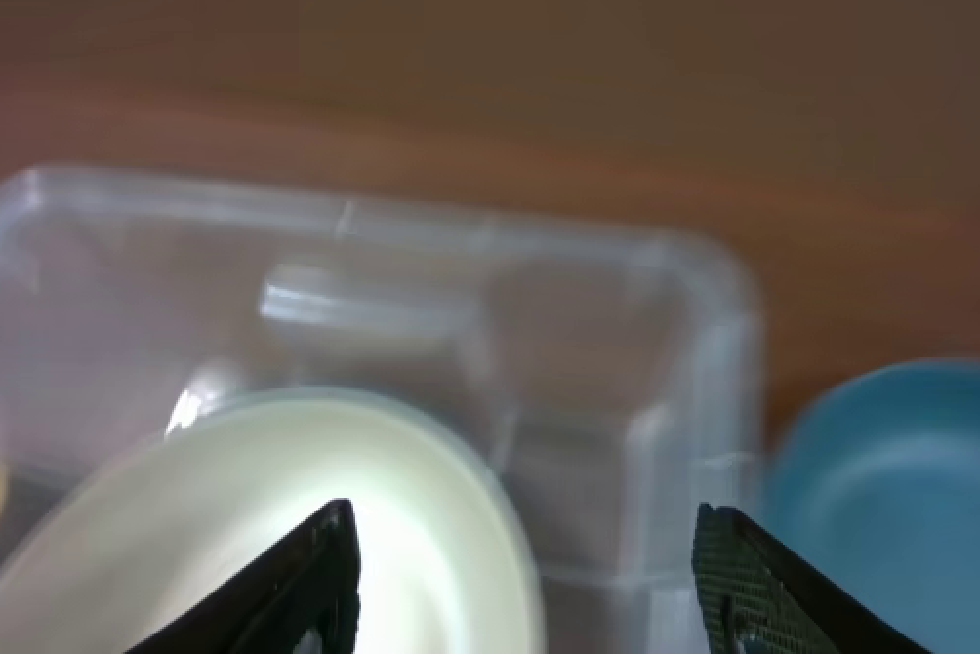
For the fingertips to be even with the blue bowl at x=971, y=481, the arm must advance 16.5 centimetres.
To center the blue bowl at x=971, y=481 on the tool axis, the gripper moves 20.2 centimetres to the right and 13.1 centimetres down.
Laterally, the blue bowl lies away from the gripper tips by 20.2 centimetres to the right.
